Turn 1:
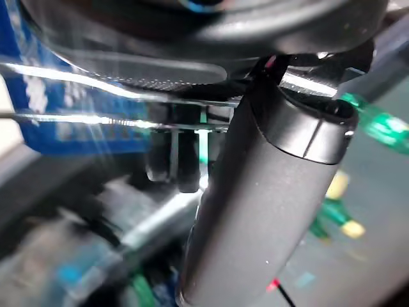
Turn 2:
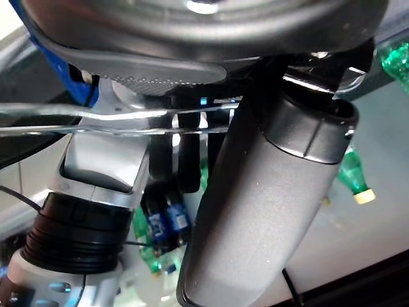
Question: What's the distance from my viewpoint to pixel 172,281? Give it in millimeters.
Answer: ~626 mm.

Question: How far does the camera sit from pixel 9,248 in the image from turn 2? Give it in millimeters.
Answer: ~515 mm.

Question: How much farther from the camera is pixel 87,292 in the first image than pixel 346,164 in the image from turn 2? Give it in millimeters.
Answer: 147 mm.

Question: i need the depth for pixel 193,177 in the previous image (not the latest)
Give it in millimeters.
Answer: ~177 mm.

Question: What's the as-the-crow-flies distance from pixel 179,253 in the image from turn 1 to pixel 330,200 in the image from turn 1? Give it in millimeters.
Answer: ~469 mm.

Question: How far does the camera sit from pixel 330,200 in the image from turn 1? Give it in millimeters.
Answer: ~448 mm.

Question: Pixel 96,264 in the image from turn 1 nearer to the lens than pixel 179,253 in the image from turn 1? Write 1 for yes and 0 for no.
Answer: 1

